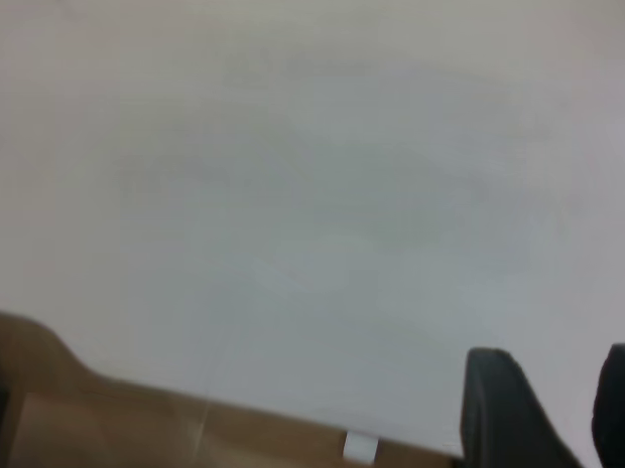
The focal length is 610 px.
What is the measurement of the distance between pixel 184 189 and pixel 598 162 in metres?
0.30

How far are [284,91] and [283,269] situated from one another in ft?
0.46

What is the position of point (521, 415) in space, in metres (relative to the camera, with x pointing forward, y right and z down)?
(0.098, 0.033, 0.029)

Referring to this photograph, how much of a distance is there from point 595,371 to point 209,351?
0.841 ft

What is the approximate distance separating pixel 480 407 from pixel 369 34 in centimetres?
42.1

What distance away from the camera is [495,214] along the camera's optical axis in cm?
44.4

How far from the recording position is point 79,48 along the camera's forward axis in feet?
1.53

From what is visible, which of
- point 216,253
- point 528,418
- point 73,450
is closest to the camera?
point 528,418

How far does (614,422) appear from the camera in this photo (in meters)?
0.12

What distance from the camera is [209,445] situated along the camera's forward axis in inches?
15.07

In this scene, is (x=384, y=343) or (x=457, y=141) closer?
(x=384, y=343)

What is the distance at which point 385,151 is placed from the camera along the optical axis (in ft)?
1.49

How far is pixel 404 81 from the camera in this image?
47.5 cm

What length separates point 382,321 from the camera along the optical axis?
414mm

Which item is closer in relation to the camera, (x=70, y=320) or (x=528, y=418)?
(x=528, y=418)

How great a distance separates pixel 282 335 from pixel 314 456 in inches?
3.08

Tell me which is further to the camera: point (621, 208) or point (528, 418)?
point (621, 208)

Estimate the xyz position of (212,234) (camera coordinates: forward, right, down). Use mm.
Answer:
(427, -70, 0)

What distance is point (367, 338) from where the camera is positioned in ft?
1.35

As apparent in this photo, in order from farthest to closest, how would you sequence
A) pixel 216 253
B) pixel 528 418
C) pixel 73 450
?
1. pixel 216 253
2. pixel 73 450
3. pixel 528 418

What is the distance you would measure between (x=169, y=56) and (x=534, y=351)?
0.34 m

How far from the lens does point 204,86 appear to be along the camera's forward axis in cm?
46.4

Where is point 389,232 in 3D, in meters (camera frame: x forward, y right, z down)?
(0.435, 0.055, -0.001)
